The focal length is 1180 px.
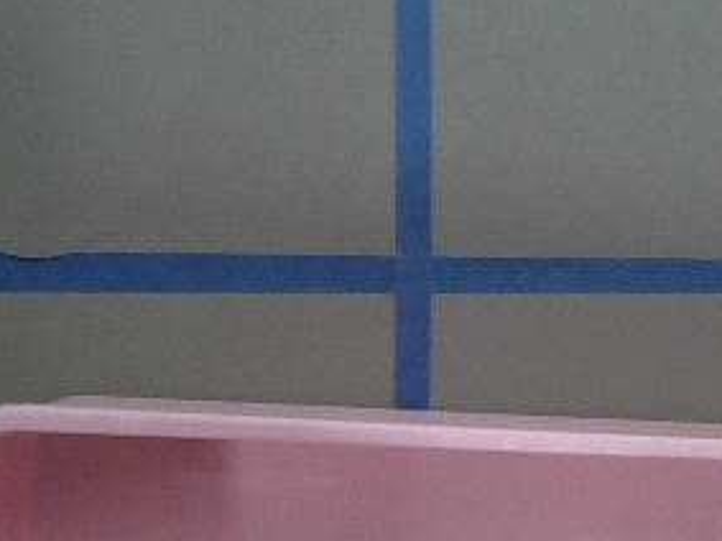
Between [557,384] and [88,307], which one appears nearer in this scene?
[88,307]

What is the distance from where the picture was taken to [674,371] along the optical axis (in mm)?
343

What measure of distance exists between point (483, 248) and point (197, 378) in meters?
0.086

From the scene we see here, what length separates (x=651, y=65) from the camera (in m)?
0.341

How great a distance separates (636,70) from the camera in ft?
1.115

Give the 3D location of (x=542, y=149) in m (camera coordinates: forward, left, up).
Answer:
(0.334, -0.051, 0.034)

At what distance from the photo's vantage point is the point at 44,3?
0.307 meters

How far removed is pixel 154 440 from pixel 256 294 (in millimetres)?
46

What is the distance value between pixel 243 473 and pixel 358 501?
0.032 m

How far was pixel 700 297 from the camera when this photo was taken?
34.5cm

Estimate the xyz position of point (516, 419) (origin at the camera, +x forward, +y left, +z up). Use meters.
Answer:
(0.324, -0.043, -0.041)

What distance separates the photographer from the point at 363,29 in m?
0.323

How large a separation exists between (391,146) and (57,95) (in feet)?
0.282

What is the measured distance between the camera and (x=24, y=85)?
1.003 ft

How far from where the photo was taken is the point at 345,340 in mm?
323

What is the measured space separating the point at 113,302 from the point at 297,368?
50 millimetres

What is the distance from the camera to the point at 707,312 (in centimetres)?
34.6

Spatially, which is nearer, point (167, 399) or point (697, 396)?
point (167, 399)

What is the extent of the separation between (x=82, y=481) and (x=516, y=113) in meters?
0.152

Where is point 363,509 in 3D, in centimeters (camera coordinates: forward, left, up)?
(32.1, -0.1, -6.5)

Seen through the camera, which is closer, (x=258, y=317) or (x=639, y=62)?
(x=258, y=317)
